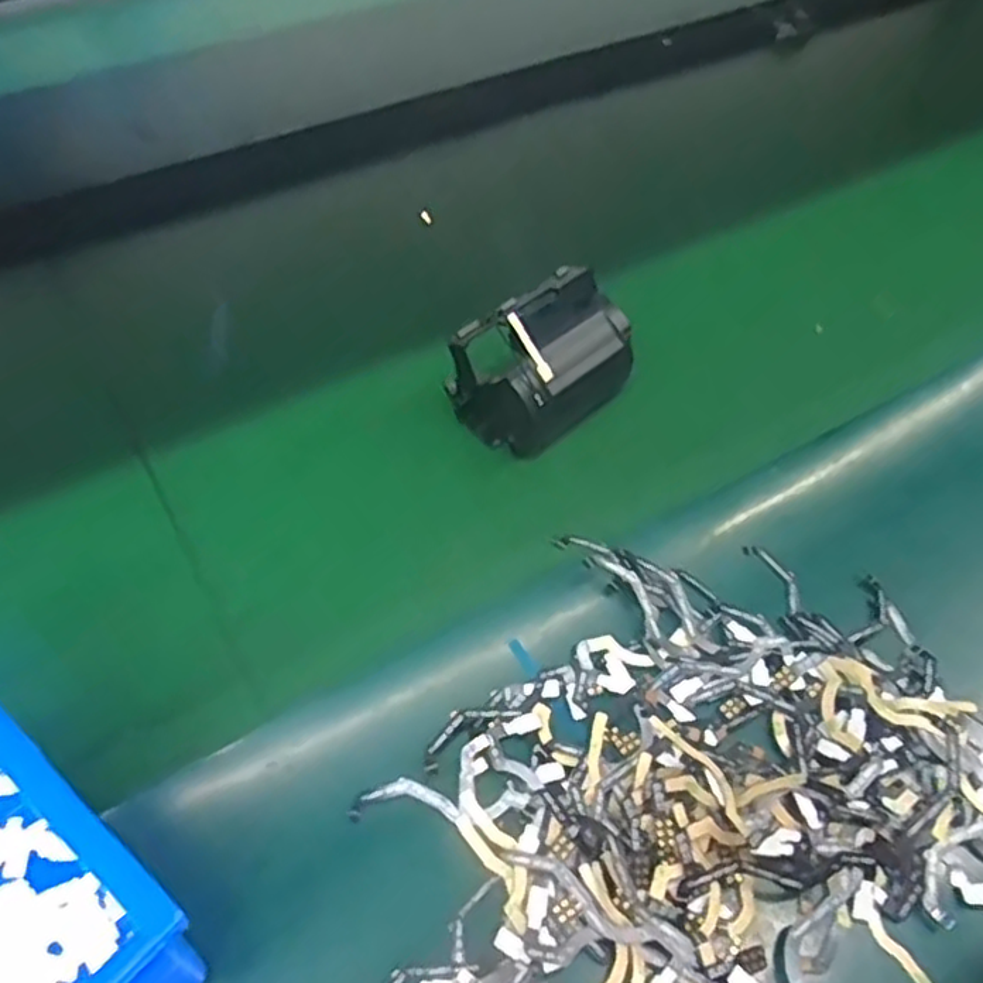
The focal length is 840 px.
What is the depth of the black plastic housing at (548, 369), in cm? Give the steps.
Opposite edges: (460, 421), (615, 304)
Actual size ≈ 7.8 cm
Size in the image = sqrt((615 - 460)^2 + (421 - 304)^2) = 194 px
Distance = focal length * actual size / size in the image = 840 * 7.8 / 194 = 33.8 cm
